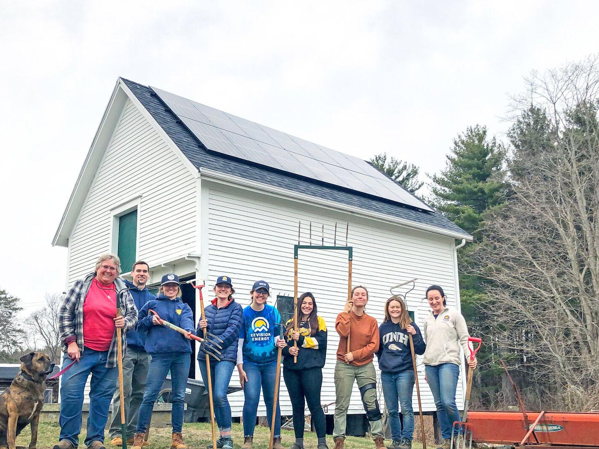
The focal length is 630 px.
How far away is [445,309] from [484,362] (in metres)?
21.9

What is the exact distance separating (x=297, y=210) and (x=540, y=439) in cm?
766

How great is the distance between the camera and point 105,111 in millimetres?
14863

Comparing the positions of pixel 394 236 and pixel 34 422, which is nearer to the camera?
pixel 34 422

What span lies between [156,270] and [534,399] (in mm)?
19175

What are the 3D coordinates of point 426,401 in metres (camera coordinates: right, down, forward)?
(3.00, 4.21, 14.88)

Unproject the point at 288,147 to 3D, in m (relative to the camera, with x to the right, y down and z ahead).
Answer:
(-0.29, -1.99, 16.32)

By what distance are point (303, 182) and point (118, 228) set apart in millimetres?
4428

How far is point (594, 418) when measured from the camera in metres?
6.59

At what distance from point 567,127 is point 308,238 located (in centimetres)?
1344

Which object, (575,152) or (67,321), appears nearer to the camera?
(67,321)

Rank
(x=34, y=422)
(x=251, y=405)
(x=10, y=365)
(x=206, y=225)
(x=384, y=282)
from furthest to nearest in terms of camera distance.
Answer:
(x=10, y=365) → (x=384, y=282) → (x=206, y=225) → (x=251, y=405) → (x=34, y=422)

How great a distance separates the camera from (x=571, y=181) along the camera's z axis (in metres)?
22.0

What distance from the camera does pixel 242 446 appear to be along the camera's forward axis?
6426 millimetres

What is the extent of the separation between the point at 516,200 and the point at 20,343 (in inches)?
1245

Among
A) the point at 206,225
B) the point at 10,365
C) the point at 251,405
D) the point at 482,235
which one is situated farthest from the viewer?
the point at 482,235

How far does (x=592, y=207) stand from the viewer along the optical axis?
21.6 m

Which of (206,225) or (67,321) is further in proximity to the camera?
(206,225)

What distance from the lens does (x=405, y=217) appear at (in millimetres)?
15380

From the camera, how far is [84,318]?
231 inches

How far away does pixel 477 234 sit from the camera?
29296mm

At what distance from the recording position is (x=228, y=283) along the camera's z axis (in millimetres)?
6381

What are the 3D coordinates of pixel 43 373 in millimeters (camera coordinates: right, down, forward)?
(-2248, 1314, 5449)
